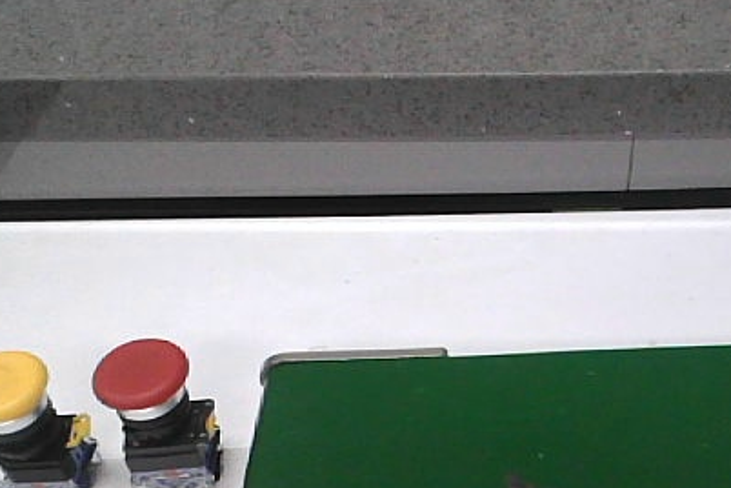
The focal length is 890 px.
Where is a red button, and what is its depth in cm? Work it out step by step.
Position in the image: (142, 374)
Edge pixels: (95, 374), (186, 374)
Size in the image = 186 − 95 = 91 px
Real size ≈ 3.7 cm
Distance = focal length × real size / size in the image = 890 × 3.7 / 91 = 36.2 cm
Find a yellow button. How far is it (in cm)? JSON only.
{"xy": [0, 388], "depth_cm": 36.7}
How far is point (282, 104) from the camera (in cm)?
50.6
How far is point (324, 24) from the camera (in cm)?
53.4
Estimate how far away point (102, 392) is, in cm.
36.6
